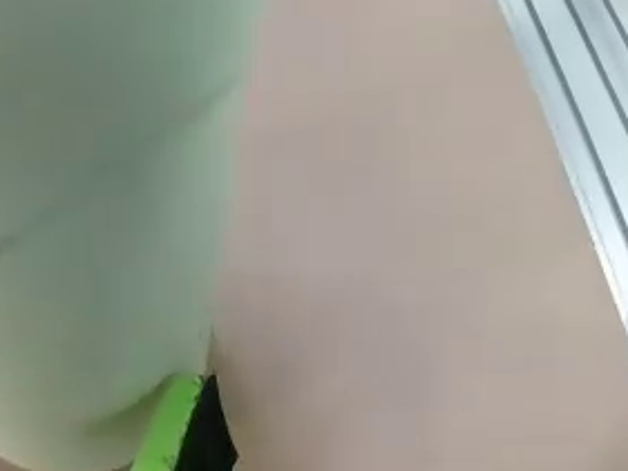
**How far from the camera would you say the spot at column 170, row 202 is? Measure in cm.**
10.3cm.

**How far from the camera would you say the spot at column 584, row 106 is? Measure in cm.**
44.9cm.

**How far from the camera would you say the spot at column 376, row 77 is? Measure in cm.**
25.1cm.

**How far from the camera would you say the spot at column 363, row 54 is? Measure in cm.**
25.7cm.

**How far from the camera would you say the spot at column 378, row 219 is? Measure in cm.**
22.2cm.

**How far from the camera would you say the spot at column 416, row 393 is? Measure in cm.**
19.6cm.

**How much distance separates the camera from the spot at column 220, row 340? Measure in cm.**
19.8cm.

